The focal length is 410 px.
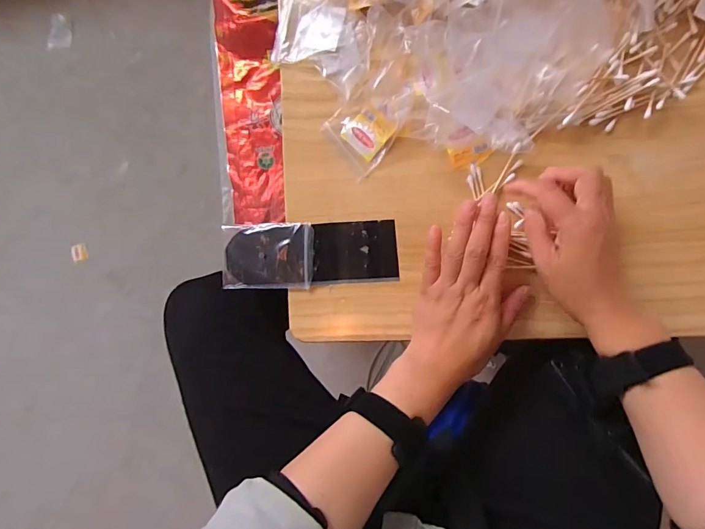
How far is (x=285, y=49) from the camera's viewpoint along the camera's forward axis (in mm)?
424

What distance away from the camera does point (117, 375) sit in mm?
1043

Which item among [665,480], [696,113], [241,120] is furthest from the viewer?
[241,120]

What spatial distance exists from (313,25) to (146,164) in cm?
81.4

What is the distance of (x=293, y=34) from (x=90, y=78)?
0.948 metres

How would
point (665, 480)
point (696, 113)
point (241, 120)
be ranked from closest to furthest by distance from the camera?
1. point (665, 480)
2. point (696, 113)
3. point (241, 120)

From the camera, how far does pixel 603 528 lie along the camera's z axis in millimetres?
335

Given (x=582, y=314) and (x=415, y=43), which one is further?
(x=415, y=43)

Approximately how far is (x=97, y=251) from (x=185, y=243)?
0.248m

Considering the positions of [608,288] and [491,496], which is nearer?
[608,288]

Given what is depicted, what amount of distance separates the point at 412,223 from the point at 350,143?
10.0 centimetres

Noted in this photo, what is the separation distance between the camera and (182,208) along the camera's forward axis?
1.064 metres

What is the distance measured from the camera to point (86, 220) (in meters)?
1.121

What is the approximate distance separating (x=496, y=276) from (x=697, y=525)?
20.2 centimetres

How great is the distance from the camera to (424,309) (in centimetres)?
36.8

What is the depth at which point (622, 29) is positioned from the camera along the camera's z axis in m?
0.348

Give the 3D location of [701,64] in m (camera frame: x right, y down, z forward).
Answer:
(0.306, -0.175, 0.339)

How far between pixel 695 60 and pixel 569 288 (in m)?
0.240

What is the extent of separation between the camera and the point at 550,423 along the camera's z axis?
37.8 centimetres

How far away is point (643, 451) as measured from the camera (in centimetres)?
27.8

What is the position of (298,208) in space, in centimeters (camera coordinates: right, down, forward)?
(-5.2, -5.6, 42.0)

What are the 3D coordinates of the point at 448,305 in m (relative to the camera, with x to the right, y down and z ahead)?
(0.086, 0.035, 0.356)

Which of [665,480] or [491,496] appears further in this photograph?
[491,496]
